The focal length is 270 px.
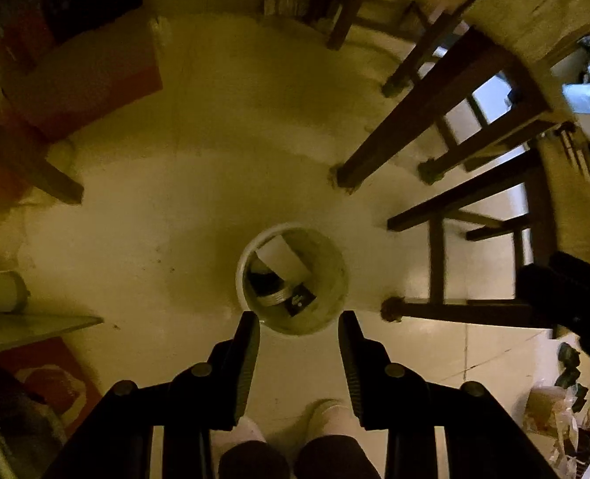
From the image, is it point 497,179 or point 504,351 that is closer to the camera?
point 497,179

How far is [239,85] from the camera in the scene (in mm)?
606

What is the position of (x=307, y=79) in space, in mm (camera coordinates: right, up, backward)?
(33, 443, -651)

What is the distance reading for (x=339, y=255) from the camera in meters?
0.42

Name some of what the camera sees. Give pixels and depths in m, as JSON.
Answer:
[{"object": "white box", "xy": [278, 256], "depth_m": 0.454}]

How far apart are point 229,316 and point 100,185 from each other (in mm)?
423

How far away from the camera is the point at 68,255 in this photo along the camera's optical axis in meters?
0.46

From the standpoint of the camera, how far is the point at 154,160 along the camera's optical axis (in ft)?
1.75

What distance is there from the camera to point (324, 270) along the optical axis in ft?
1.51

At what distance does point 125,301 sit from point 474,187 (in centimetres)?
68.3

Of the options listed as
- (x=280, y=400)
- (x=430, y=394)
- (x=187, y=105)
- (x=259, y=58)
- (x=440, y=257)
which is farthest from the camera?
(x=259, y=58)

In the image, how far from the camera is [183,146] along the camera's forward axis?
0.55 m

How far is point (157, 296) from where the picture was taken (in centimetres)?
49.0

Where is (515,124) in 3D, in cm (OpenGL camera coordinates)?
(42.3, 23.0, -35.8)

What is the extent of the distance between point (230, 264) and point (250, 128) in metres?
0.32

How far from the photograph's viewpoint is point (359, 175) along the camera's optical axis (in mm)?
540

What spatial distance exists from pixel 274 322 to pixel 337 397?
27.4cm

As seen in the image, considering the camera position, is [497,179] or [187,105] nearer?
[497,179]
